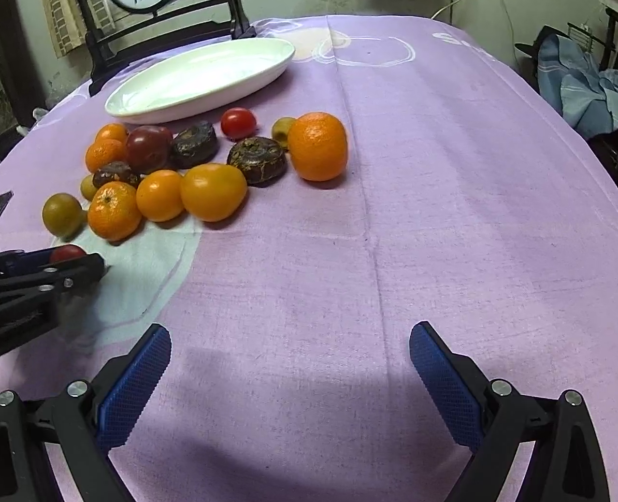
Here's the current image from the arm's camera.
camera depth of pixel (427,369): 10 cm
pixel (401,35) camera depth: 39 cm
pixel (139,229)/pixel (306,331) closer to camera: Pixel (306,331)
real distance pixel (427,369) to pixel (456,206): 11 cm
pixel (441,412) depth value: 8 cm
